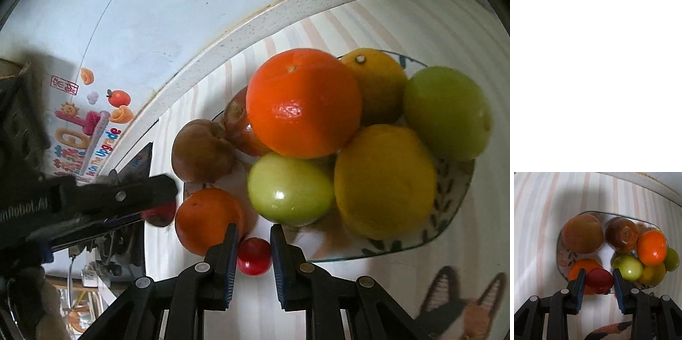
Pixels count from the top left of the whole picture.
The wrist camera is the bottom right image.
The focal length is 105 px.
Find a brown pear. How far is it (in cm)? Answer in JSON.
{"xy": [582, 233], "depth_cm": 14.8}
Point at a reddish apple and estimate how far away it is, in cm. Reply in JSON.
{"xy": [622, 235], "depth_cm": 17.2}
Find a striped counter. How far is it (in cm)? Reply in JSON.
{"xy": [529, 229], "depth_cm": 18.7}
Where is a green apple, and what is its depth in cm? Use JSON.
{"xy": [627, 267], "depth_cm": 17.6}
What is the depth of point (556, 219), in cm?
20.7
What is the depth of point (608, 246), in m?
0.222
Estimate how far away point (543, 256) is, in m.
0.191
